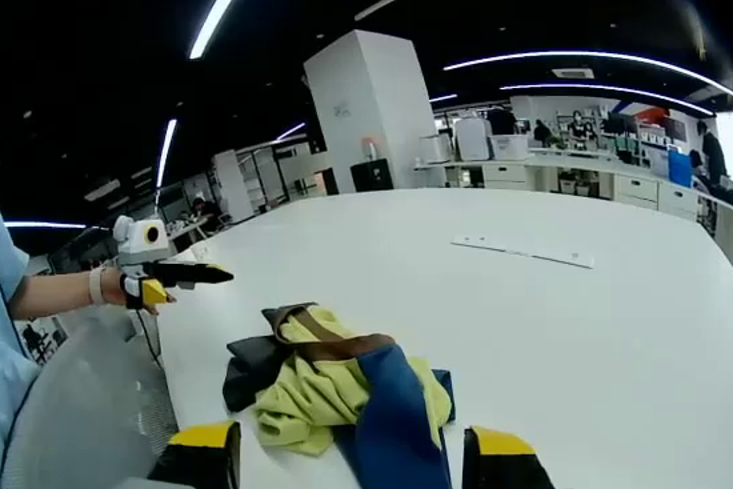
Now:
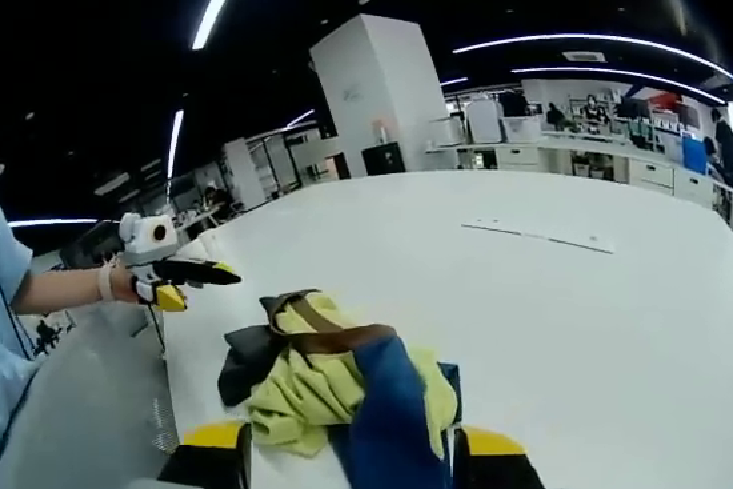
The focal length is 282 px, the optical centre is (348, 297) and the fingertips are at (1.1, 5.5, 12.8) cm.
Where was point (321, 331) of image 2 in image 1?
[325, 340]
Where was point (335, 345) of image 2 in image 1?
[339, 353]
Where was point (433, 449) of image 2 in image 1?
[436, 446]
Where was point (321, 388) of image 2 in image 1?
[329, 391]
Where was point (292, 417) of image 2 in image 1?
[300, 419]
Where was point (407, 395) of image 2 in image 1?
[408, 397]
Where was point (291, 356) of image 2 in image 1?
[297, 363]
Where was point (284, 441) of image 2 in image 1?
[293, 442]
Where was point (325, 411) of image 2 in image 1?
[332, 412]
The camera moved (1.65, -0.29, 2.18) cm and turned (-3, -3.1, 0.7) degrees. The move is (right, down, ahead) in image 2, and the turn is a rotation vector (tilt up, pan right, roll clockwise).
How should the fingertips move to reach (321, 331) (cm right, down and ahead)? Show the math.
Match in image 1: (325, 340)
Lens distortion: small
With the camera's turn undone = (325, 340) rotated by (3, 3.1, -0.7) degrees = (341, 325)
Shift in x = 341 − 321 = 20 px
Pixels from centre = 341 − 348 = -7 px
Depth = (focal length × move right − pixels from centre × move ahead) ÷ shift = (282 × 1.65 − (-7) × 2.18) ÷ 20 = (465.3 − (-15.26)) ÷ 20 = 480.56 ÷ 20 = 24.0 cm
Right of the camera = (x − centre x) × depth ÷ focal length = (321 − 348) × 24.0 ÷ 282 = -2.3 cm
Down from the camera = (y − centre y) × depth ÷ focal length = (331 − 297) × 24.0 ÷ 282 = 2.9 cm
From the fingertips = (right, down, depth) − fingertips = (-2.3, 2.9, 24.0) − (1.1, 5.5, 12.8) = (-3.4, -2.6, 11.2) cm
Between the fingers? no
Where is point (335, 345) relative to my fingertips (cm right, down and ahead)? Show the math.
Match in image 1: (339, 353)
Lens distortion: small
With the camera's turn undone = (339, 353) rotated by (3, 3.1, -0.7) degrees = (355, 338)
Shift in x = 355 − 335 = 20 px
Pixels from centre = 355 − 348 = 7 px
Depth = (focal length × move right − pixels from centre × move ahead) ÷ shift = (282 × 1.65 − 7 × 2.18) ÷ 20 = (465.3 − 15.26) ÷ 20 = 450.04 ÷ 20 = 22.5 cm
Right of the camera = (x − centre x) × depth ÷ focal length = (335 − 348) × 22.5 ÷ 282 = -1.0 cm
Down from the camera = (y − centre y) × depth ÷ focal length = (345 − 297) × 22.5 ÷ 282 = 3.8 cm
From the fingertips = (right, down, depth) − fingertips = (-1.0, 3.8, 22.5) − (1.1, 5.5, 12.8) = (-2.1, -1.7, 9.7) cm
Between the fingers? no
